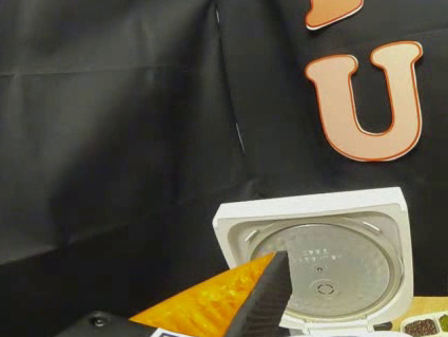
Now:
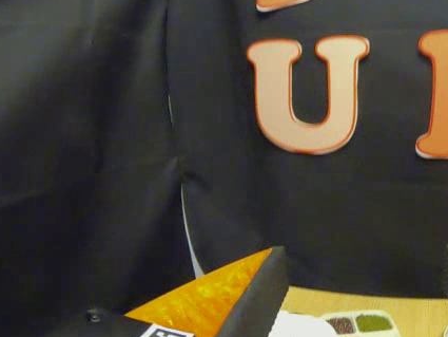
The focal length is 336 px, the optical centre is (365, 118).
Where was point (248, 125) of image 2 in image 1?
[317, 141]
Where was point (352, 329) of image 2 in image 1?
[435, 329]
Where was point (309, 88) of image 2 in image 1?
[371, 97]
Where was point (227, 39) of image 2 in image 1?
[283, 61]
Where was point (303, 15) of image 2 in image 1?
[352, 28]
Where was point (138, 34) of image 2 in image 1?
[198, 65]
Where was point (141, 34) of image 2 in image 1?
[201, 65]
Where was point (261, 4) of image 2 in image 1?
[311, 24]
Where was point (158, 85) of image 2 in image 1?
[225, 111]
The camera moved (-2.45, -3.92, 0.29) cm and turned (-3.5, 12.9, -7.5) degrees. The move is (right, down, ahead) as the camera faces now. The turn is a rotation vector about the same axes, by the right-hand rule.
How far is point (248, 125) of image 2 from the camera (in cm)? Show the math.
In image 1: (317, 141)
Lens distortion: too large to triangulate
Depth ≈ 88.4 cm
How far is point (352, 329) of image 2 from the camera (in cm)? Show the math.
In image 1: (435, 329)
Lens distortion: too large to triangulate
Depth ≈ 58.6 cm
